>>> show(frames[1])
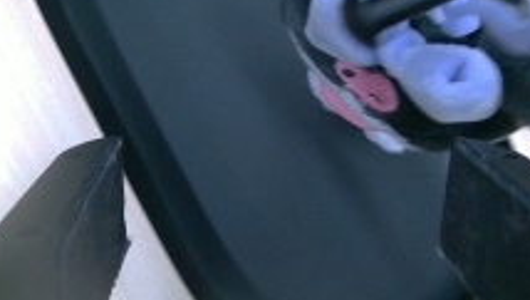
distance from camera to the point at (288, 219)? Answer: approx. 0.261 metres
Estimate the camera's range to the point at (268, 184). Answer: approx. 0.261 metres
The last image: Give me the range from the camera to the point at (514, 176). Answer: approx. 0.085 metres
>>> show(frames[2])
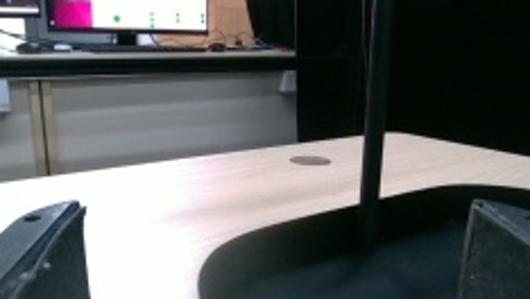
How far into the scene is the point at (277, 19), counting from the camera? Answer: approx. 1.809 metres
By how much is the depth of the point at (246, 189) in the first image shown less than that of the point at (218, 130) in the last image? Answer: 1.402 metres
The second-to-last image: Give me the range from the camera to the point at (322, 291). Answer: approx. 0.262 metres
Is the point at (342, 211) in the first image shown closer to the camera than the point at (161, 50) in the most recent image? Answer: yes
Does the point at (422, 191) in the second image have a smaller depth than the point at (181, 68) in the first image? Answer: no
